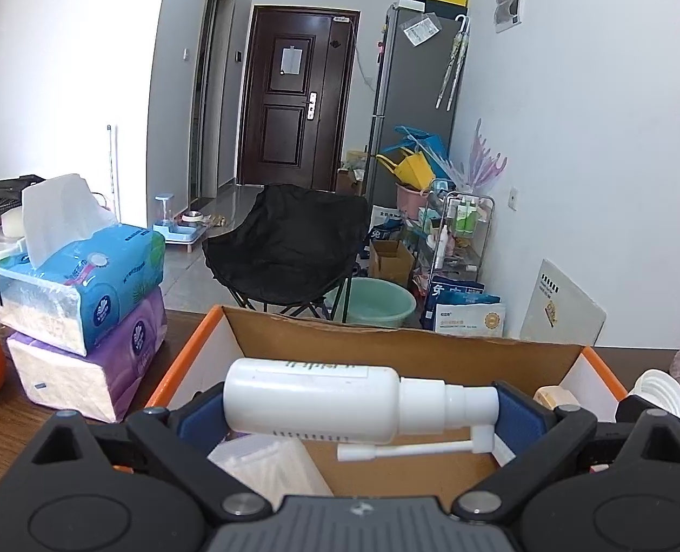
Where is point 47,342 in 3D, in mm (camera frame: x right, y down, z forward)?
(-212, 46, 234)

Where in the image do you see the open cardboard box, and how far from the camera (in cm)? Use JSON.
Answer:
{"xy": [409, 343], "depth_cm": 31.4}

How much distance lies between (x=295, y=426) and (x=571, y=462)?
8.3 cm

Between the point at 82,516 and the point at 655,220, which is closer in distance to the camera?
the point at 82,516

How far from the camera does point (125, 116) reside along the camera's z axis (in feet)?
6.910

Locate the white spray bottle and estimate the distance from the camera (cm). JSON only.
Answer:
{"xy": [312, 399], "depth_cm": 12.2}

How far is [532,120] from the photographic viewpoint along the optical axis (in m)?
1.438

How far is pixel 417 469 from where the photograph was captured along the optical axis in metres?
0.263

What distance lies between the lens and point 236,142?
4152mm

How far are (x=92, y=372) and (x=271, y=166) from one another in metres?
4.338

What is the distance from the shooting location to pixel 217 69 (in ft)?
10.850

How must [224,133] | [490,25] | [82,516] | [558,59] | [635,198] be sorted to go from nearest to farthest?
1. [82,516]
2. [635,198]
3. [558,59]
4. [490,25]
5. [224,133]

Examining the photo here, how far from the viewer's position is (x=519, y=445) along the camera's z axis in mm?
105

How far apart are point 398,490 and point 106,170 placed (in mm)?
2641

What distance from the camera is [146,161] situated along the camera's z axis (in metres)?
2.249

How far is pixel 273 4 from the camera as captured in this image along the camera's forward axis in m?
3.600

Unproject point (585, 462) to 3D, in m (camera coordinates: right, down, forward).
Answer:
(0.059, 0.045, 0.078)

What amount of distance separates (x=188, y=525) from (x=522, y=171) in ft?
5.666

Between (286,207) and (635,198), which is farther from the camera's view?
(286,207)
